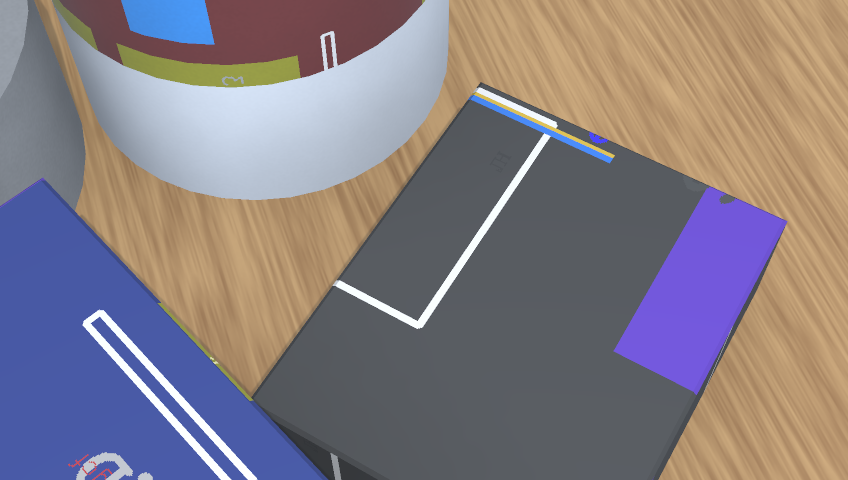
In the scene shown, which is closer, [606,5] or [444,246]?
[444,246]

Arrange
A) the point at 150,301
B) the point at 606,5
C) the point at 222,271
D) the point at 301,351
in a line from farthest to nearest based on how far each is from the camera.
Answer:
the point at 606,5 > the point at 222,271 > the point at 301,351 > the point at 150,301

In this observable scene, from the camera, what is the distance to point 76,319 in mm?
197

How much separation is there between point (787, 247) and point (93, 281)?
151mm

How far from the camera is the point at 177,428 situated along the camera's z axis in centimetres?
18.7

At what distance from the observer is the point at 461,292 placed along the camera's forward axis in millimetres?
234

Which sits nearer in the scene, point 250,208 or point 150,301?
point 150,301

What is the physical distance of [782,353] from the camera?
259mm

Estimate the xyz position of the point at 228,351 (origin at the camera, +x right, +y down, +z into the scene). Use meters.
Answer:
(-0.041, 0.023, 0.260)

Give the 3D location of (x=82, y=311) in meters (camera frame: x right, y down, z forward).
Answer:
(-0.054, 0.011, 0.198)

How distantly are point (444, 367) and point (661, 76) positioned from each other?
0.109m

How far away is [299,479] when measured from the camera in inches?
7.20

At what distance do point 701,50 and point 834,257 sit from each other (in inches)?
2.47

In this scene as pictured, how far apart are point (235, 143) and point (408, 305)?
57mm

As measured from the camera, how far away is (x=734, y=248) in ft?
0.782

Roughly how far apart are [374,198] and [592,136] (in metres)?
0.054

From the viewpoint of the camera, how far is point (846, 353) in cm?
25.9

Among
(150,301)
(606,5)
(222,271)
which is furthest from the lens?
(606,5)

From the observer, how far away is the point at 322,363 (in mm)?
226

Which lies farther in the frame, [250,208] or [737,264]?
[250,208]

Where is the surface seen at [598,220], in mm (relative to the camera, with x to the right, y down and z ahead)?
(34, -4, 242)

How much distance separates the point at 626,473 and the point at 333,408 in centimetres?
5.2

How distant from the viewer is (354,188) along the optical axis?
0.281 m
